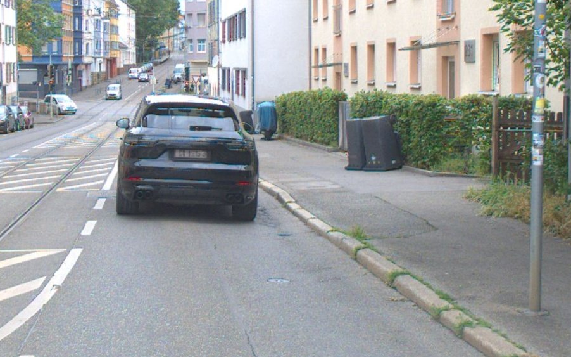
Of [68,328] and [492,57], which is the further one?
[492,57]

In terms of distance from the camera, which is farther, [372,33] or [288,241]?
[372,33]

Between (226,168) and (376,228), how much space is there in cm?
232

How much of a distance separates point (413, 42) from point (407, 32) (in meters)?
0.61

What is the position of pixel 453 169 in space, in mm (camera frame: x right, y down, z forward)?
(3004, -167, 18768)

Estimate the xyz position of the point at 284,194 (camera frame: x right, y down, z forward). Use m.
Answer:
(-0.03, 0.25, 16.43)

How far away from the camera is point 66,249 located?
10411mm

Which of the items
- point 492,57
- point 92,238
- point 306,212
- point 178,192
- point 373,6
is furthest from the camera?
point 373,6

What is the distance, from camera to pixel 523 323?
23.3 ft

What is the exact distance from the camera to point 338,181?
1764cm

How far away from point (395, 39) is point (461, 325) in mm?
27178

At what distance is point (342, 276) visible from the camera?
9626 millimetres

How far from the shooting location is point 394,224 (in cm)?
1225

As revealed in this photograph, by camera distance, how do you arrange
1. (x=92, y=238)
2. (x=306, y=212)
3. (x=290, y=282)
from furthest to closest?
1. (x=306, y=212)
2. (x=92, y=238)
3. (x=290, y=282)

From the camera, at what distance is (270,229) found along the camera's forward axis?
42.5 ft

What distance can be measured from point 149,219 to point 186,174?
79 cm

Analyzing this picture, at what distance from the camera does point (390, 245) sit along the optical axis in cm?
1053

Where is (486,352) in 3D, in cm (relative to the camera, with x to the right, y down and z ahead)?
(126, 104, 670)

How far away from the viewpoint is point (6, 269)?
365 inches

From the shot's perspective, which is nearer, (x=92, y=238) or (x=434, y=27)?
(x=92, y=238)

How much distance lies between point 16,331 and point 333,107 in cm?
2256

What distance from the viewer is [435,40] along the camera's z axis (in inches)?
1032

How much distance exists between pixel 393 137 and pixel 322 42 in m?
26.6
